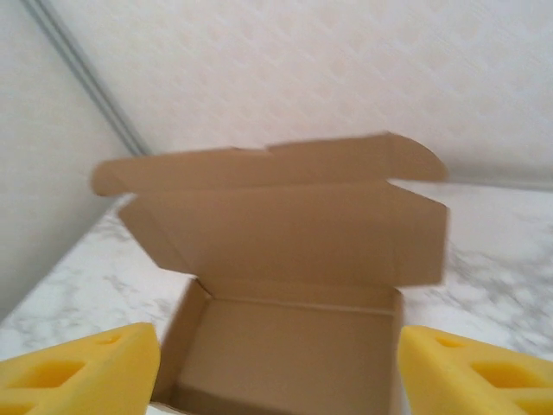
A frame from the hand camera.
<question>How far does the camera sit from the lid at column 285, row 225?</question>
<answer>34.4 cm</answer>
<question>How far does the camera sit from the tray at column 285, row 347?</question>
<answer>42.4 cm</answer>
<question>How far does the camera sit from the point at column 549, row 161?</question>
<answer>46.0 cm</answer>
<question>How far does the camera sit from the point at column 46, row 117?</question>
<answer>68.1 cm</answer>
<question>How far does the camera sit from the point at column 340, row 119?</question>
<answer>55.2 cm</answer>
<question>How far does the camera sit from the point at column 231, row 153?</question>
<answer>28.9 cm</answer>
